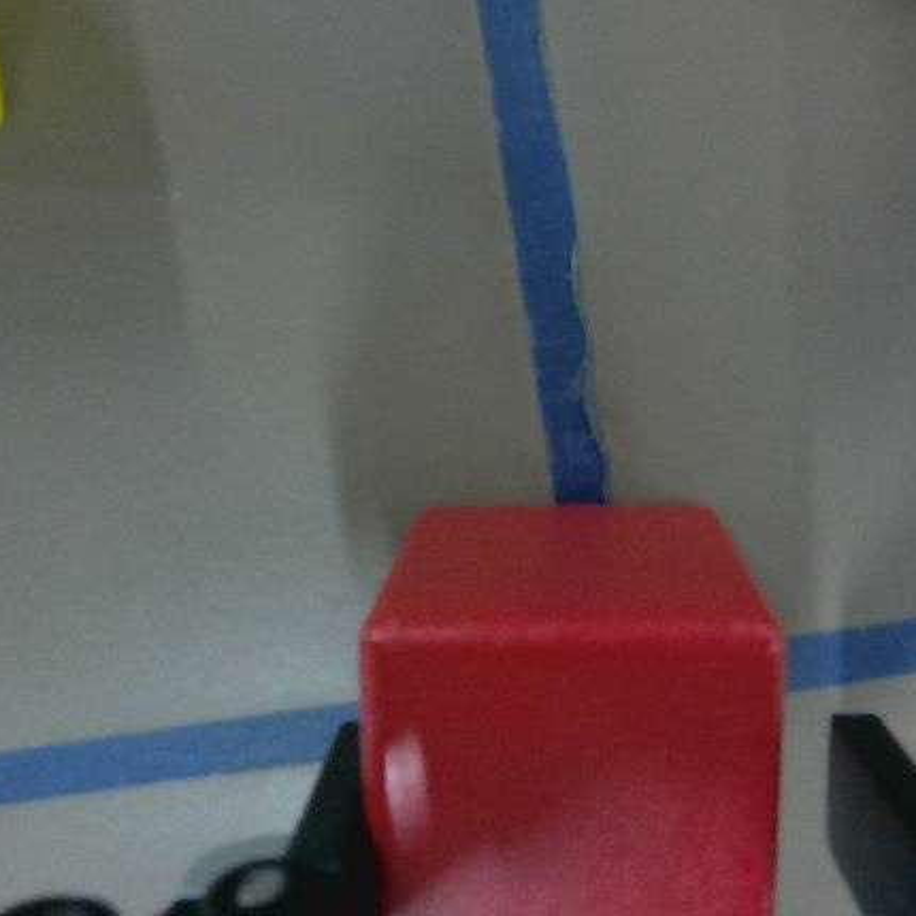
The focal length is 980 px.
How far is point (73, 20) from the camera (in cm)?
14.5
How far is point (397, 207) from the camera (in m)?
0.150
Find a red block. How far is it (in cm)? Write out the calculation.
Pixel: (574, 665)
Edges: (363, 711), (780, 711)
Size in the image = 780 - 363 = 417 px
Real size: about 4.7 cm
Distance from the camera = focal length * real size / size in the image = 980 * 4.7 / 417 = 11.0 cm
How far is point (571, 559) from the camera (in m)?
0.132
